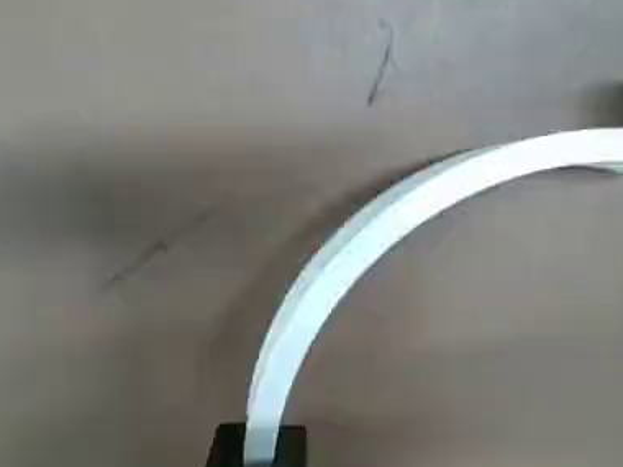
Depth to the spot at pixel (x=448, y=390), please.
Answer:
0.181 metres
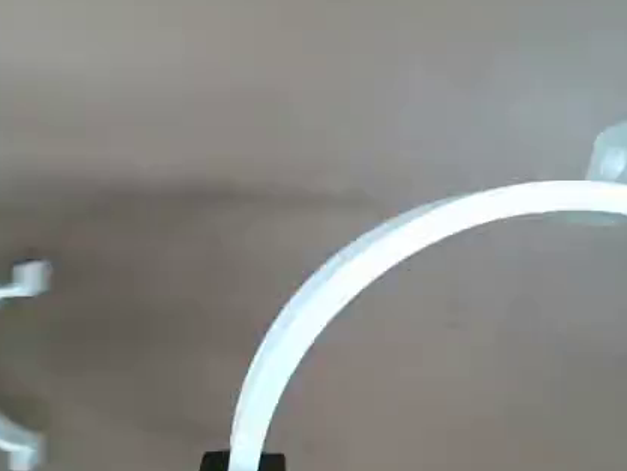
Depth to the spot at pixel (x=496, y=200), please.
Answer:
0.144 metres
